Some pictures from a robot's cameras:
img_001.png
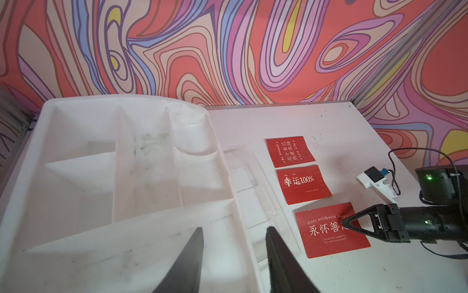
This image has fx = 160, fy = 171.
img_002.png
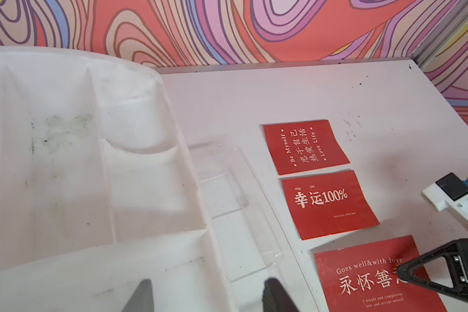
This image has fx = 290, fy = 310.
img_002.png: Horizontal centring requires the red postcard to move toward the left.
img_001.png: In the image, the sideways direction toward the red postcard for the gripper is right.
